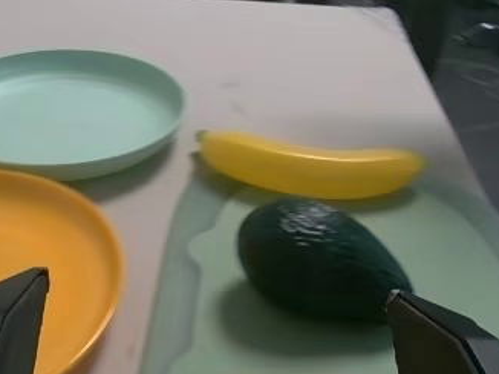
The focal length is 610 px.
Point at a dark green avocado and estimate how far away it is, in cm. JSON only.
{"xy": [314, 262], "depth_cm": 28.1}
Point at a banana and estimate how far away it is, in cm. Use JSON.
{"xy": [277, 166], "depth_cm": 38.5}
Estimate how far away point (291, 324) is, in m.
0.305
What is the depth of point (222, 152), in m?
0.397
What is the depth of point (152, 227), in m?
0.372
